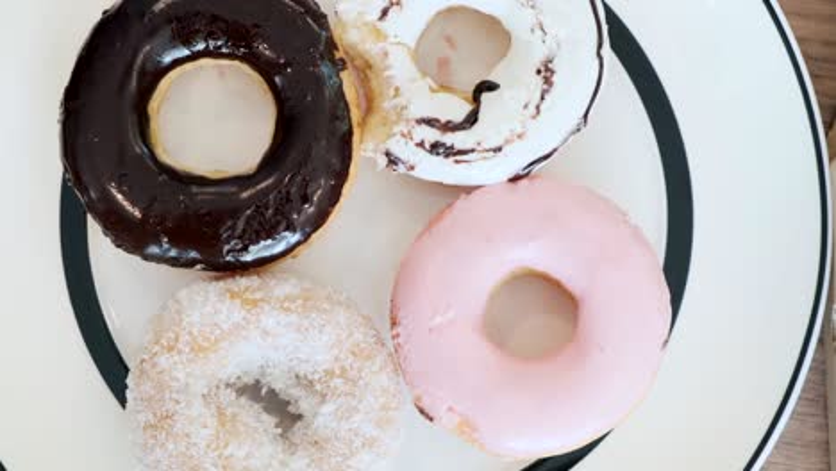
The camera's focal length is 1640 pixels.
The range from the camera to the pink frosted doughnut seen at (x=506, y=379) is 48.1 cm.
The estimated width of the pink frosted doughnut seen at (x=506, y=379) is 8.2 cm.
